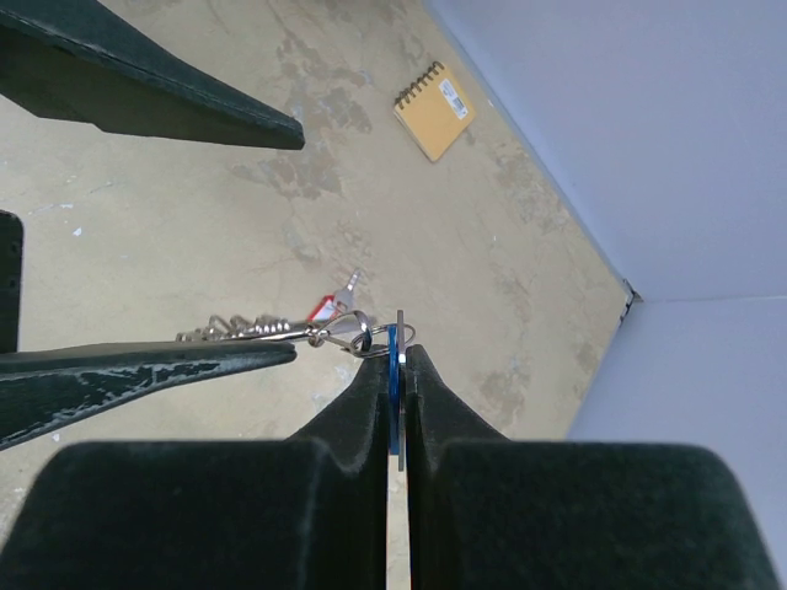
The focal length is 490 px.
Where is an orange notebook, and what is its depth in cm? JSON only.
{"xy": [433, 107], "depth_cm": 58.8}
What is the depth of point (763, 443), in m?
0.568
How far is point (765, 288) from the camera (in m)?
0.689
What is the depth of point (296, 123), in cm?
14.1
